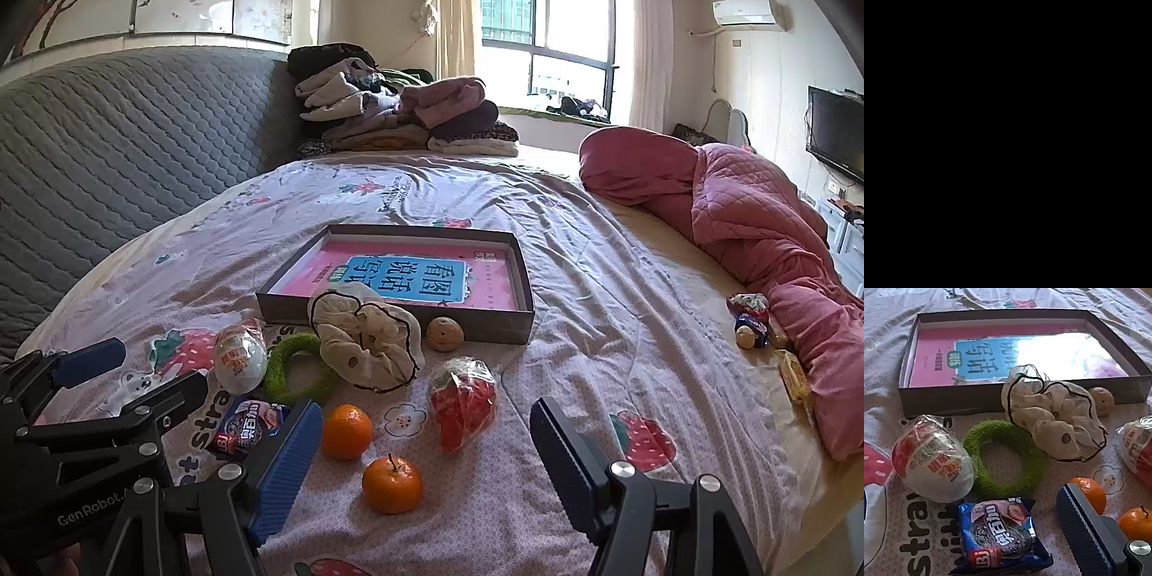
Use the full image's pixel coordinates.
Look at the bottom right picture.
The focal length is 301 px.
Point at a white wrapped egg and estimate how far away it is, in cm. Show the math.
Position in the image: (933, 461)
Endpoints: (904, 430), (961, 498)
Apparent size = √((961 - 904)² + (498 - 430)²) = 89 px
Real size ≈ 6.8 cm
Distance from the camera = focal length × real size / apparent size = 301 × 6.8 / 89 = 23.0 cm
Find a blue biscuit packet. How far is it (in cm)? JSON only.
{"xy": [999, 536], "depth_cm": 18.7}
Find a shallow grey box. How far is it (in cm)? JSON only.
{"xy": [952, 400], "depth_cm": 31.4}
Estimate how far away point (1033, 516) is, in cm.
22.5
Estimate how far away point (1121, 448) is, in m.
0.248
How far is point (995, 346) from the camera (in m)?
0.437
